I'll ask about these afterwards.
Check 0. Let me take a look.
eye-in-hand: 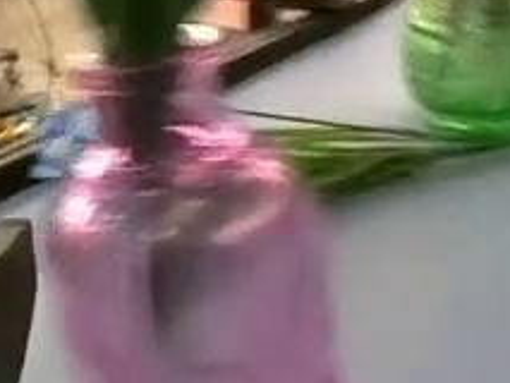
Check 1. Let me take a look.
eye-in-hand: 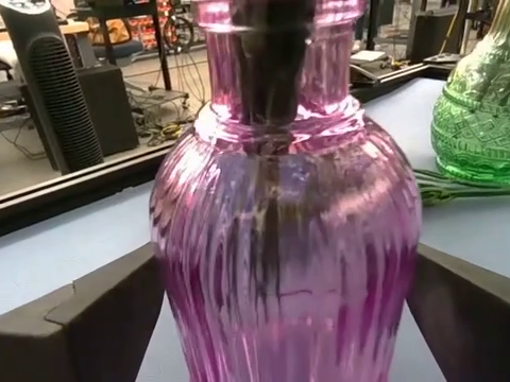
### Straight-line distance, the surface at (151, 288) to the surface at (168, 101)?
My estimate is 132.6 inches.

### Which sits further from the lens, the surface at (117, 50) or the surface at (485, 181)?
The surface at (117, 50), I'd say.

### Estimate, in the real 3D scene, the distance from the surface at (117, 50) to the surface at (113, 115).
It comes to 50.8 inches.

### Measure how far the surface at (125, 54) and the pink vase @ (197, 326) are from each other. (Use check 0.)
Roughly 2.2 inches.

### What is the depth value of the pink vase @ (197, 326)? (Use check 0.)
Maybe 6.1 inches.

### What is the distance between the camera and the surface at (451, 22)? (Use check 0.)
I'd say 13.8 inches.

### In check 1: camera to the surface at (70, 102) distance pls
I'd say 39.9 inches.

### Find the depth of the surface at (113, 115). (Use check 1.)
92.6 inches from the camera.

